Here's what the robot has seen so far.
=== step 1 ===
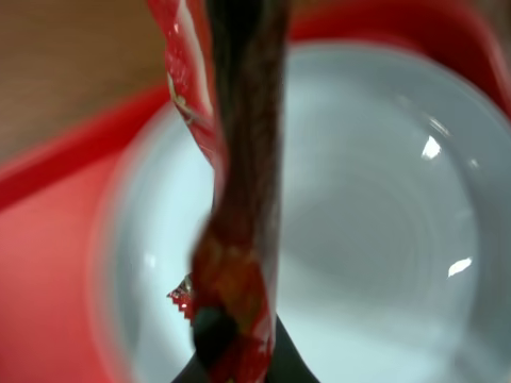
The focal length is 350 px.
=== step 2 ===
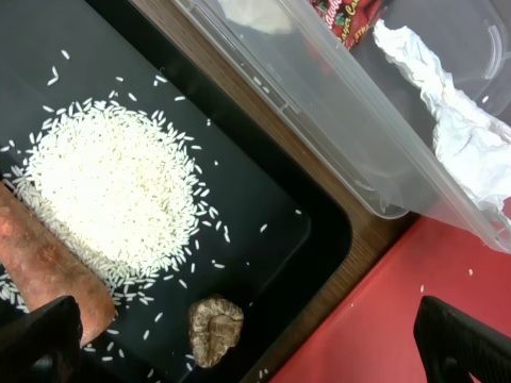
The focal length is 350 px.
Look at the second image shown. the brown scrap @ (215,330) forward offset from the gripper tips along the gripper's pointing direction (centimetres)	8
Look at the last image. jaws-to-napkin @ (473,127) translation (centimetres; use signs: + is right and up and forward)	13, 2, 12
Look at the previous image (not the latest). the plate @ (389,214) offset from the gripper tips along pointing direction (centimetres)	6
